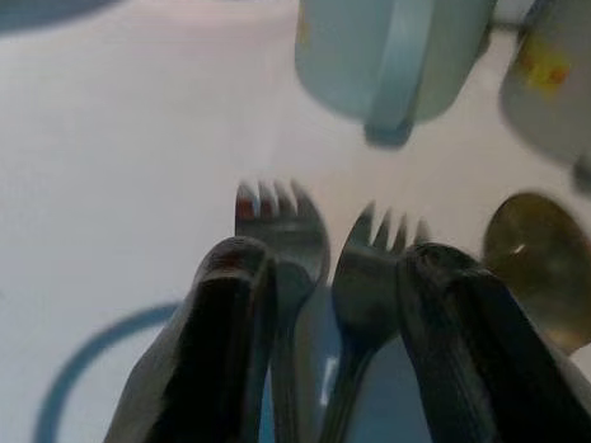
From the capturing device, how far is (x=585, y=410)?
61 millimetres

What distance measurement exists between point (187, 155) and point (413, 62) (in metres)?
0.089

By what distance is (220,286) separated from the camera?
0.081m

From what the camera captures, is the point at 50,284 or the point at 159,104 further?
the point at 159,104

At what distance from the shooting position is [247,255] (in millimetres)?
95

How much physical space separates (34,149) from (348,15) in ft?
0.408

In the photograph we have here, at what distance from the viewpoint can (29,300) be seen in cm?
15.2

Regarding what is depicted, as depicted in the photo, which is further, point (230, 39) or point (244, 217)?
point (230, 39)

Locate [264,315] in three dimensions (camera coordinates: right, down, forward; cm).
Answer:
(-0.5, 1.6, 8.7)

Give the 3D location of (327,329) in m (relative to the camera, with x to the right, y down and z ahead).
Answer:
(0.009, 0.033, 0.157)

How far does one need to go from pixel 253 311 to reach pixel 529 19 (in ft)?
0.621

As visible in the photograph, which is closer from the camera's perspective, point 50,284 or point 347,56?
point 50,284

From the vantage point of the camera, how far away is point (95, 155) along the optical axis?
19.1 cm

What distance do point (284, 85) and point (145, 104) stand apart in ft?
0.195

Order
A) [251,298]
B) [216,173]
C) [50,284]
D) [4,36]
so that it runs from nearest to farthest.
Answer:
[251,298], [50,284], [216,173], [4,36]

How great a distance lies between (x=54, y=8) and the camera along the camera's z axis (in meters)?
0.248

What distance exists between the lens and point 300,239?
0.177 meters

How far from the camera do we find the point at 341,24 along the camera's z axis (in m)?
0.188

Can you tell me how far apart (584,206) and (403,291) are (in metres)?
0.120

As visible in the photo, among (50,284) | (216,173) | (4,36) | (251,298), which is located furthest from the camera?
(4,36)

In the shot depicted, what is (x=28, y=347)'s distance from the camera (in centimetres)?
14.3

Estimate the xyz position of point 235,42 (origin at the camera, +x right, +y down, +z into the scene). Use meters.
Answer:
(-0.028, -0.084, 0.243)

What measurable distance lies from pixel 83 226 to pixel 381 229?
0.328 feet
